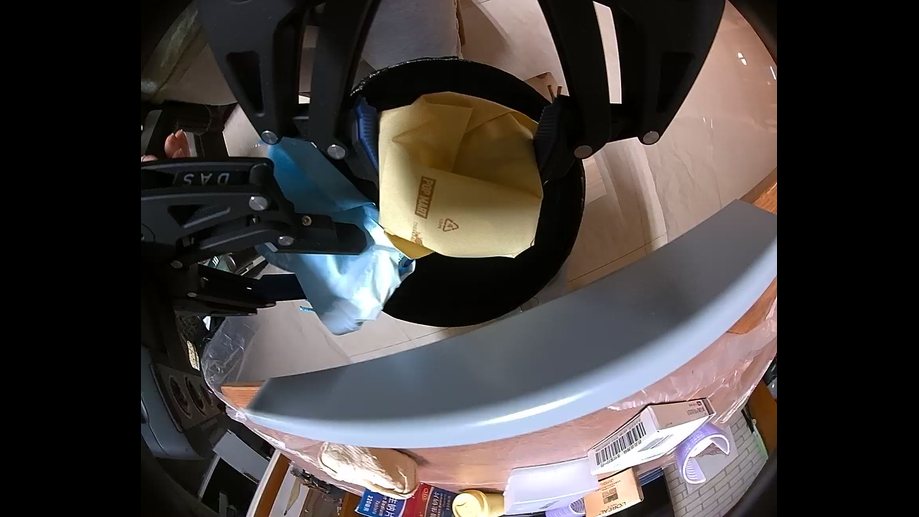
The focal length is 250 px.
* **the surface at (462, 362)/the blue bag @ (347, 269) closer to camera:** the surface at (462, 362)
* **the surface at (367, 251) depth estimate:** 0.126 meters
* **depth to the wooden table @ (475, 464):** 0.101 meters
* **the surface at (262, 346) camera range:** 1.303 meters
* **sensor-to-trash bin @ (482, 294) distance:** 0.224 meters
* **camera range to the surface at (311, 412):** 0.070 meters
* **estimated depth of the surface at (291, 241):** 0.086 meters
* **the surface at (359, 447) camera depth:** 0.085 meters
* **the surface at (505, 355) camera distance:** 0.062 meters
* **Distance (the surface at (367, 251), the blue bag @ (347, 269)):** 0.016 meters
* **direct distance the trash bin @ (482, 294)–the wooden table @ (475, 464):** 0.149 meters
